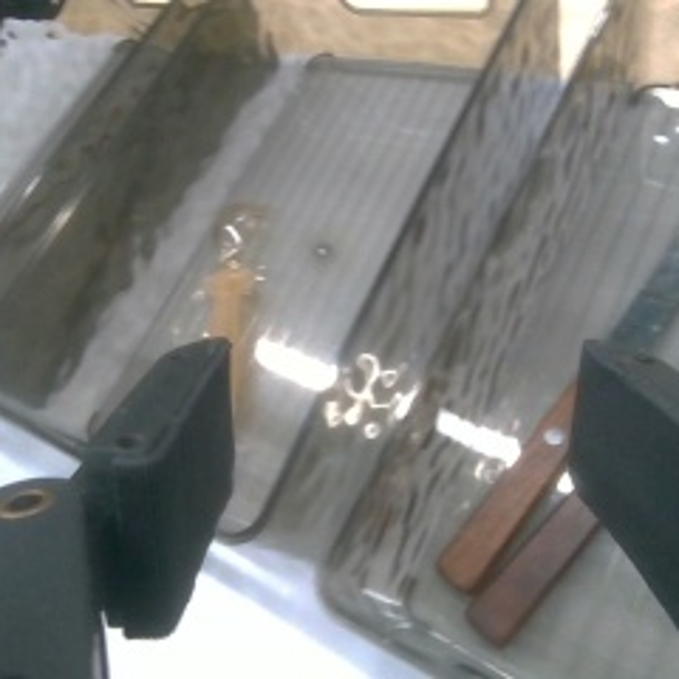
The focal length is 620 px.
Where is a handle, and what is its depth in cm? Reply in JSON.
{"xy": [471, 555], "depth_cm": 20.5}
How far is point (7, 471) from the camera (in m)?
0.306
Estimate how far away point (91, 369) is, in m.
0.316
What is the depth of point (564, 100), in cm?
20.1
